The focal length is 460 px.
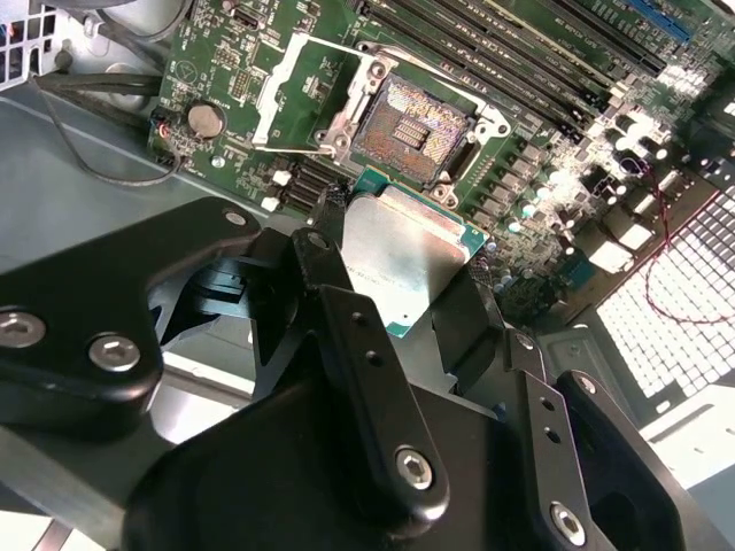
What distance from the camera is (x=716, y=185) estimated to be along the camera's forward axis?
0.837 feet

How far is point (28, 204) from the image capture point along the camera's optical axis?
0.707 feet

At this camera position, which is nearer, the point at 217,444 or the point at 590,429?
the point at 217,444

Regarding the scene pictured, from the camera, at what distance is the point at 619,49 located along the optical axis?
9.51 inches

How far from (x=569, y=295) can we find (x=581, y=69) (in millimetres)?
153

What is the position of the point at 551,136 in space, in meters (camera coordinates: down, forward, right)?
(-0.083, 0.274, 0.113)

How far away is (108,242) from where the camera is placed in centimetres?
8.2

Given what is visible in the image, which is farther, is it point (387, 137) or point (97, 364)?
point (387, 137)

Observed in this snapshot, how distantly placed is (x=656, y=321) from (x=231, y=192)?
0.274 meters

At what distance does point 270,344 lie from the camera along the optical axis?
109 millimetres

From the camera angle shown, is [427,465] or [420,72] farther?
[420,72]

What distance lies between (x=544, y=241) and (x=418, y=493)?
0.287m

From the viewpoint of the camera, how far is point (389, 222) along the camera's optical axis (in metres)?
0.150

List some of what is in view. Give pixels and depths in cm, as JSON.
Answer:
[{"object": "green motherboard", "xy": [224, 57], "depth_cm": 25.4}, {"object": "cpu cover", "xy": [270, 100], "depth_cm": 26.7}]

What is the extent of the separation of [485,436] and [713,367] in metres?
0.196

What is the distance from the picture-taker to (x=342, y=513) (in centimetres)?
6.2

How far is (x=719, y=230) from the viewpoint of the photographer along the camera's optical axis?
0.248 meters

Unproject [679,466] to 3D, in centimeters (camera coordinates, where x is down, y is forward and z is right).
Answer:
(21.9, 50.9, 35.5)
